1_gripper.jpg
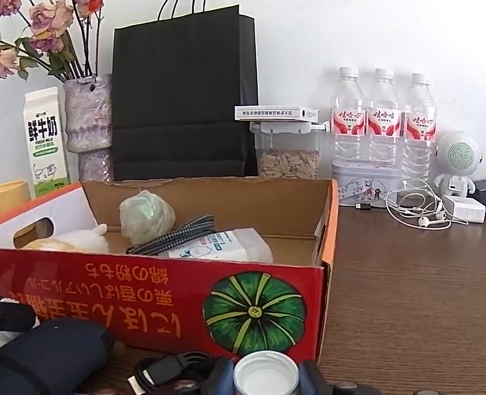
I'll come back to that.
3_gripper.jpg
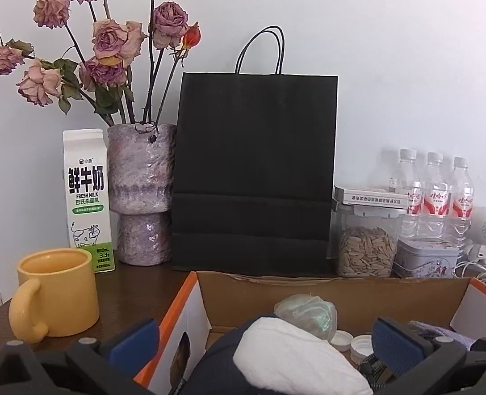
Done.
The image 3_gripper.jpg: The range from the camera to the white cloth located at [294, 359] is 7.2 inches.
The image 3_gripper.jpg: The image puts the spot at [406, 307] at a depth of 13.1 inches.
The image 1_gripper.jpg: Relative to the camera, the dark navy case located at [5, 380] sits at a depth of 5.6 inches.
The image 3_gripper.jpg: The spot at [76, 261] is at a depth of 14.7 inches.
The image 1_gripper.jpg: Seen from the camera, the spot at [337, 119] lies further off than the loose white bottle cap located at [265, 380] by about 19.9 inches.
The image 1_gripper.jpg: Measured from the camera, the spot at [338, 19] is 24.7 inches away.
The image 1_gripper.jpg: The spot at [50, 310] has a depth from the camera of 9.5 inches.
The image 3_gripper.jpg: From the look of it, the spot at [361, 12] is 22.9 inches from the camera.
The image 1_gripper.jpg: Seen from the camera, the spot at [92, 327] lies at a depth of 8.2 inches.
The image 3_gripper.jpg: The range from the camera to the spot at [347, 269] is 20.7 inches.
